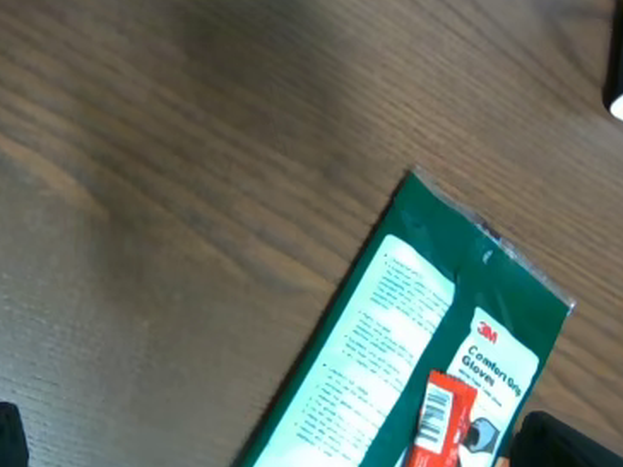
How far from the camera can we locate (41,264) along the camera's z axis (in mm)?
246

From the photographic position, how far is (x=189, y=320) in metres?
0.271

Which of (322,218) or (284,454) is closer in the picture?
(284,454)

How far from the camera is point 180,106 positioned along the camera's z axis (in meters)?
0.282

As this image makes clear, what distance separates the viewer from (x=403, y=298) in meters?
0.306

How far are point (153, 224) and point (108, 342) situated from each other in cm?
6.0

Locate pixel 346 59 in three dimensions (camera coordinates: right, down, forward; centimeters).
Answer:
(2.0, -10.1, 32.5)

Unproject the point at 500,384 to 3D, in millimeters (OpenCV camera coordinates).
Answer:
(108, 87, 325)

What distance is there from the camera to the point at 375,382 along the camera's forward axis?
0.957ft

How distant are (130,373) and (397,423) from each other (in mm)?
139

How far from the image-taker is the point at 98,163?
26.2 centimetres

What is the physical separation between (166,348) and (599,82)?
349 millimetres

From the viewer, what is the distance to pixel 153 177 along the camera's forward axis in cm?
27.2

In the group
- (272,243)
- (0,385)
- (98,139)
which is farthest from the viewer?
(272,243)

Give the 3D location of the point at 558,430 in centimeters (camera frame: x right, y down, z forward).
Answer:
(3.7, 3.0, 8.6)

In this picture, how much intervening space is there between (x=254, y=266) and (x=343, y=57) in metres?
0.133

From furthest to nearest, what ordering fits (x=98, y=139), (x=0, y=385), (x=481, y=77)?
(x=481, y=77) → (x=98, y=139) → (x=0, y=385)

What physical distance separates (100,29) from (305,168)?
0.126 meters

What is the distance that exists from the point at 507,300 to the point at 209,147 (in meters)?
0.195

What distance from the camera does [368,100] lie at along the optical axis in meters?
0.328

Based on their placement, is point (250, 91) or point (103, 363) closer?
point (103, 363)

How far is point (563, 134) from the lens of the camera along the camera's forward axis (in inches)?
15.28

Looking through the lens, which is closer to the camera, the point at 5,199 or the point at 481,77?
the point at 5,199
